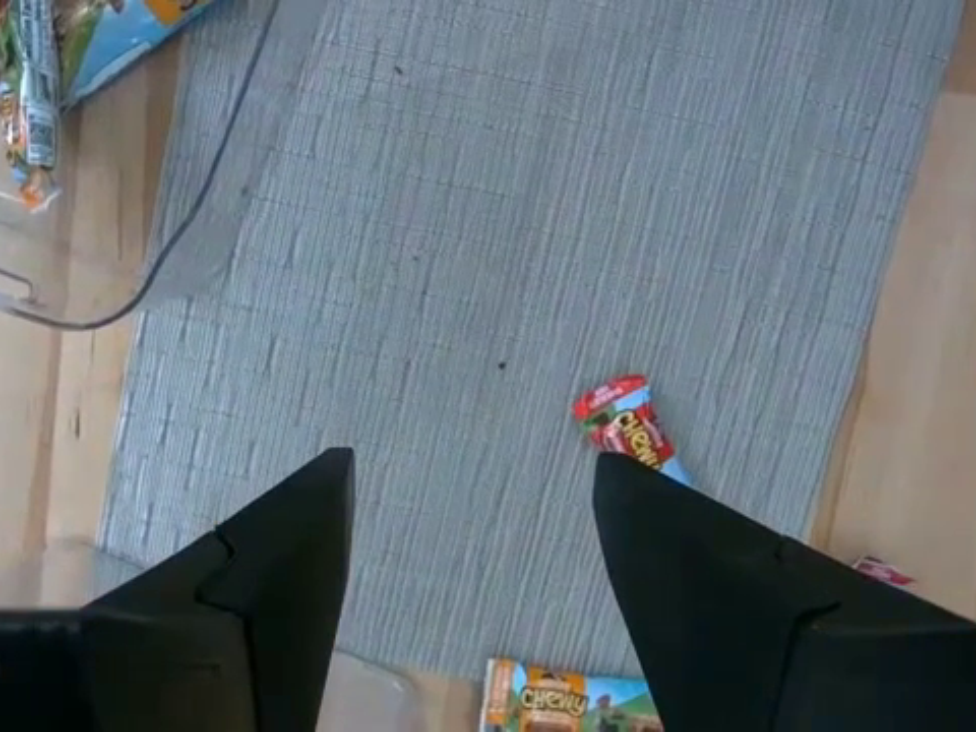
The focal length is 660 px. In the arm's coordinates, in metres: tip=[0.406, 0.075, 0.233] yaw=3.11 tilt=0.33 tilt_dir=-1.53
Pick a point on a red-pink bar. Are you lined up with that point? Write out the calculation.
Red-pink bar: at (625, 415)
Spot straight below the gripper: (458, 402)
Error right in the picture: about 0.082 m
Error up in the picture: about -0.006 m
Picture right, in the arm's axes = (cos(yaw), sin(yaw)) = (cos(3.11), sin(3.11)) = (-1.000, 0.032)
Picture up, in the arm's axes = (-sin(yaw), cos(yaw)) = (-0.032, -1.000)
Move = error right * picture right + error up * picture up = 0.082 * (-1.000, 0.032) + (-0.006) * (-0.032, -1.000) = (-0.082, 0.009) m
Goal = tip + move = (0.406, 0.075) + (-0.082, 0.009) = (0.324, 0.084) m
Length of the move = sqrt((-0.082)^2 + 0.009^2) = 0.082 m
Lined up (within 0.02 m)? 0.082 >= 0.02, so no
